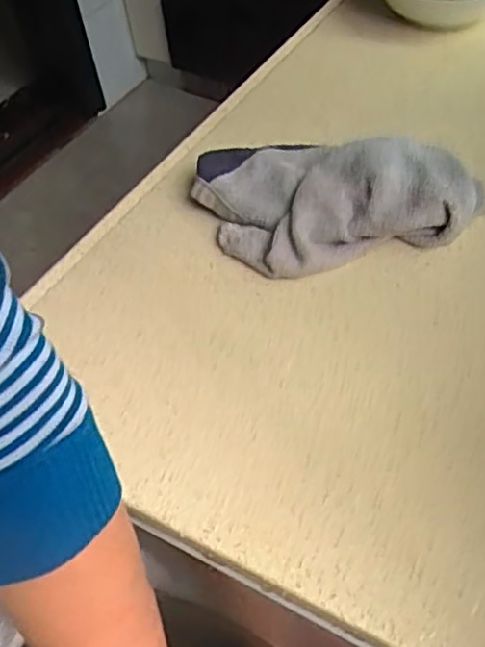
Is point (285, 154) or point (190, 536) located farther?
point (285, 154)

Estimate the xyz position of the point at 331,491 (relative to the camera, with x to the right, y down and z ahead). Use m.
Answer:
(0.054, 0.102, 0.380)

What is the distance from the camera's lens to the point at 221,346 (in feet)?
1.486

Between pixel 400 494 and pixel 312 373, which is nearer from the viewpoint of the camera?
pixel 400 494

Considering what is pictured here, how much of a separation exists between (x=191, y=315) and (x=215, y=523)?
0.525 feet

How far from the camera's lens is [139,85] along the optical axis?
91.47 inches

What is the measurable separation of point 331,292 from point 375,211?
76mm

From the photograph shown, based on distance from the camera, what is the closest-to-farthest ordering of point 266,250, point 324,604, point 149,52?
point 324,604 → point 266,250 → point 149,52

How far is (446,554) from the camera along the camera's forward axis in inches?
13.77

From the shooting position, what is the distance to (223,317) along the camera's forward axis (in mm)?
471

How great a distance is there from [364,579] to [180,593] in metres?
0.118

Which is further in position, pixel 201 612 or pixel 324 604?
pixel 201 612

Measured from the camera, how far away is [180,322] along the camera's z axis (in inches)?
18.43

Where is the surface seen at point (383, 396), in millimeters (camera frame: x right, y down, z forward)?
(92, 48, 407)

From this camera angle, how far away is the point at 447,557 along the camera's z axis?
349 mm

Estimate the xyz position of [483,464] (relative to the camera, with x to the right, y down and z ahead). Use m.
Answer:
(0.147, 0.086, 0.377)

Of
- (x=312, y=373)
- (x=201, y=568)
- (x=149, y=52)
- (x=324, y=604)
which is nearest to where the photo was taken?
(x=324, y=604)

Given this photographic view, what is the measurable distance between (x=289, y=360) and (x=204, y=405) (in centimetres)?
6.6

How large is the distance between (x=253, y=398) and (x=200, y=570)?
4.40 inches

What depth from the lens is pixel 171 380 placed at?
1.444 ft

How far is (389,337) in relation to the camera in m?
0.436

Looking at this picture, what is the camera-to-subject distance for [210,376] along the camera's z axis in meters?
0.440

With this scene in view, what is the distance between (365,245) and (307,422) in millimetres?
163
